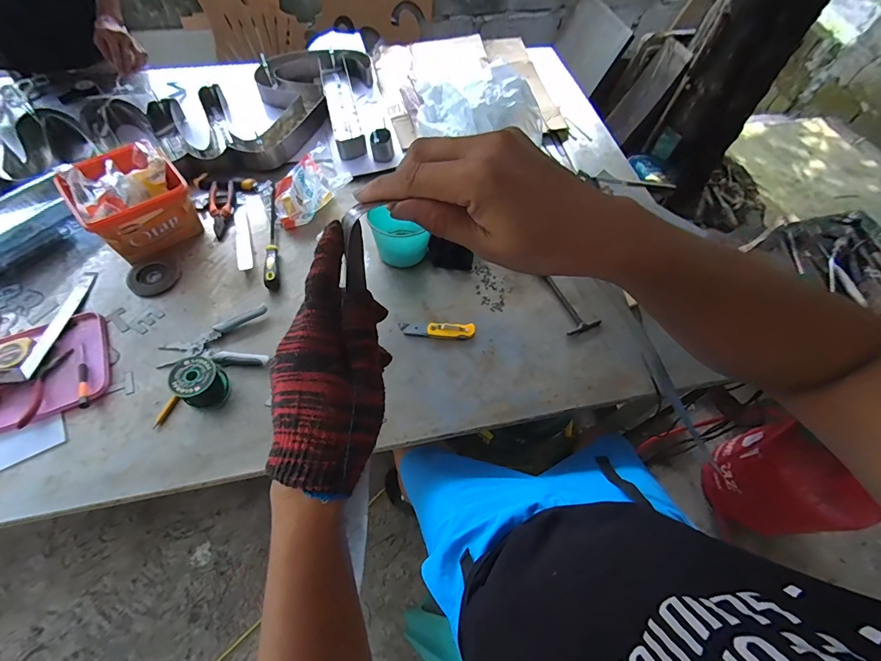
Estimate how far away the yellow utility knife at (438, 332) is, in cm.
76.9
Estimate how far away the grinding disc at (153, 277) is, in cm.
80.5
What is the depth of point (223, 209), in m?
0.880
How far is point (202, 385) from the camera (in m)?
0.631
